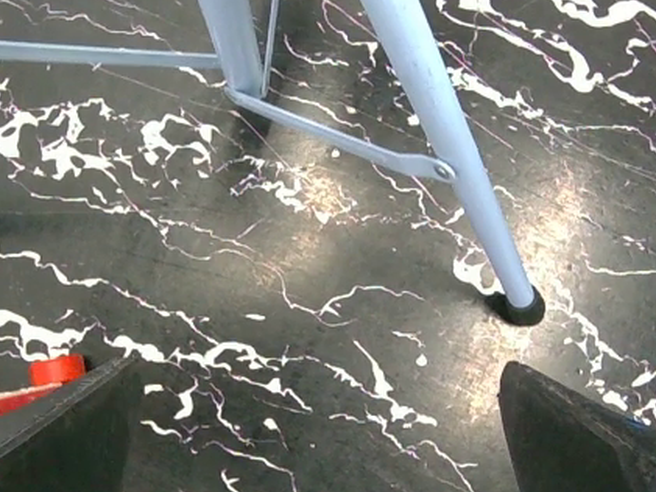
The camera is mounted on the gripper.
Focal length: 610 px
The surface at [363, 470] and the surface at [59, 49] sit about 29.5 cm from each other.
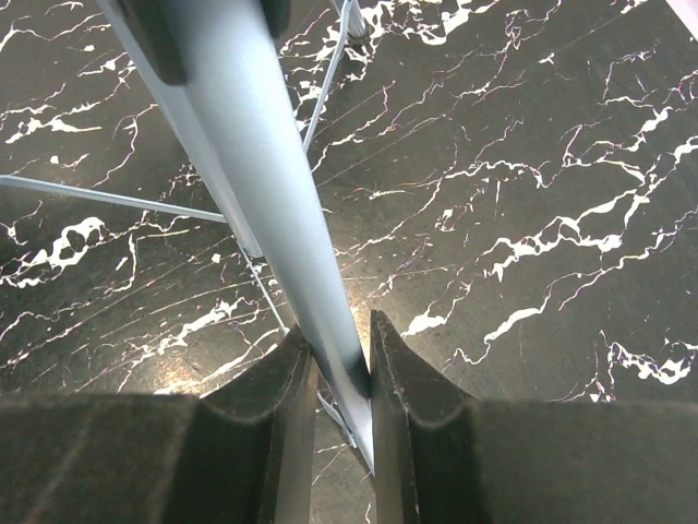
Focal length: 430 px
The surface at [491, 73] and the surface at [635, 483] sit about 37.4 cm from each other.
